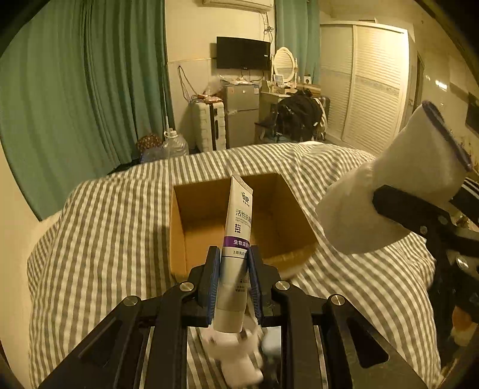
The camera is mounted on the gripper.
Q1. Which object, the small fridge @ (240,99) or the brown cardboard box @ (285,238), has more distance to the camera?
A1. The small fridge is more distant.

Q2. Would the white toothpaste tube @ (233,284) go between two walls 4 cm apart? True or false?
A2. true

